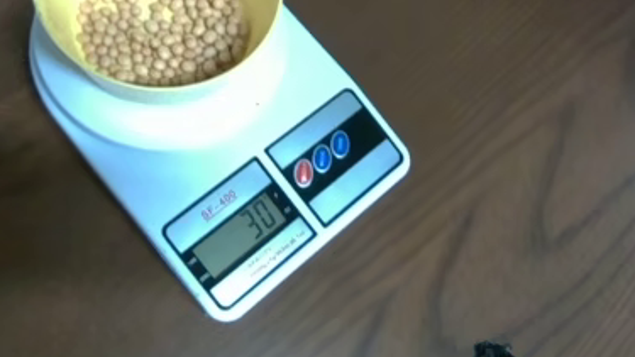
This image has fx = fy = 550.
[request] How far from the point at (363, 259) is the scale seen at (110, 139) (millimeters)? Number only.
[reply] 157
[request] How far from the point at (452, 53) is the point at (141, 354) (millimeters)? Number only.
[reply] 277
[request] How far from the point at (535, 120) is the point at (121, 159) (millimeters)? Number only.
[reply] 270
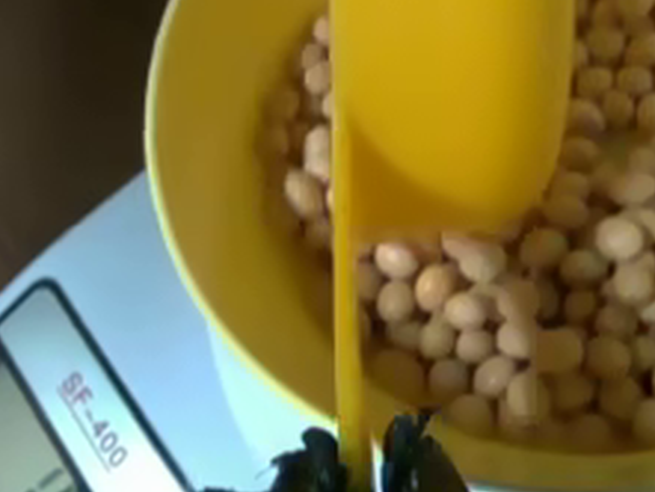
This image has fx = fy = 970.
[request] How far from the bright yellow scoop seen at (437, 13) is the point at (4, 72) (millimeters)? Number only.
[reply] 182
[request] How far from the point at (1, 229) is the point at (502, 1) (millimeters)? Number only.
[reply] 169
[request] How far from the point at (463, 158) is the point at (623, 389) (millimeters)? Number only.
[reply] 48
